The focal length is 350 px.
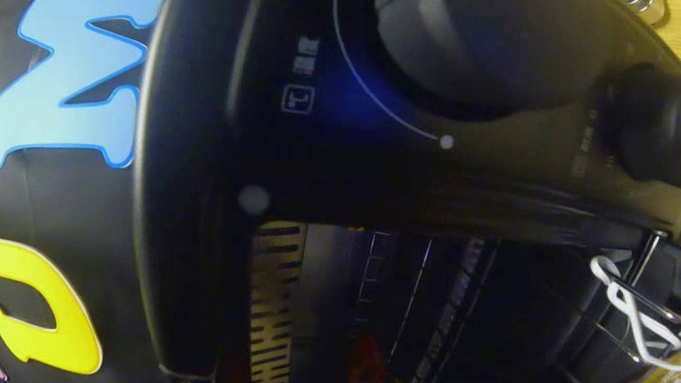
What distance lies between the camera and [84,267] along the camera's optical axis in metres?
0.36

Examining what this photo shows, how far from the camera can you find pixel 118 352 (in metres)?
0.40

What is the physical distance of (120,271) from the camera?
1.240ft

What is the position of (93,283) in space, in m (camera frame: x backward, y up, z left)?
(-0.372, -0.127, 0.357)

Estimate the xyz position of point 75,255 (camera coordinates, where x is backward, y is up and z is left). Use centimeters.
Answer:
(-35.9, -8.0, 37.5)

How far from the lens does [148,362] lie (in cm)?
41.3

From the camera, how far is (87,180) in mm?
353

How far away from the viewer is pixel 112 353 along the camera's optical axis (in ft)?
1.30

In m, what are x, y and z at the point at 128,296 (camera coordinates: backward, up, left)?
(-0.387, -0.152, 0.303)

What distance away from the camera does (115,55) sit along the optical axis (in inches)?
13.06

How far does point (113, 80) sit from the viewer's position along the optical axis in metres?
0.34

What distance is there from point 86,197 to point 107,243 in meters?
0.08

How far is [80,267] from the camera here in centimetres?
36.4
